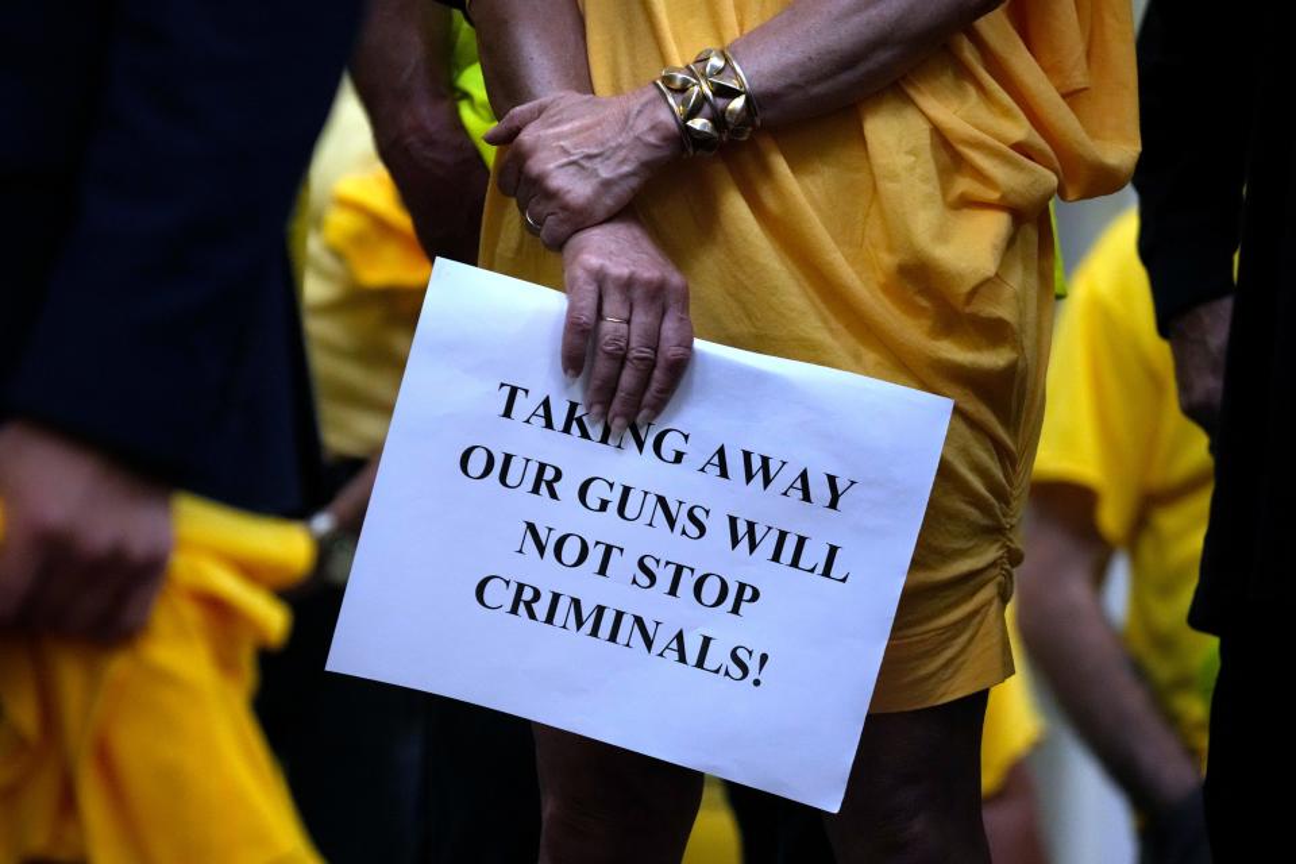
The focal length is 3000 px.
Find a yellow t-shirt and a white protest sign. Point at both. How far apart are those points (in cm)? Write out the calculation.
Yellow t-shirt: pixel (1136, 466), depth ≈ 237.7 cm
White protest sign: pixel (641, 542), depth ≈ 159.5 cm
Gap in the image plane ≈ 39.1 cm
Depth gap = 237.7 - 159.5 = 78.2 cm
Straight-line distance = sqrt(gap in the image plane^2 + depth gap^2) = sqrt(39.1^2 + 78.2^2) = 87.4 cm
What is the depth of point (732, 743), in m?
1.60
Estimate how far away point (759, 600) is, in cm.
159.3
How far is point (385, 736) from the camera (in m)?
2.75
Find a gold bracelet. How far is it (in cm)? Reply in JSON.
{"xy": [708, 95], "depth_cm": 159.1}
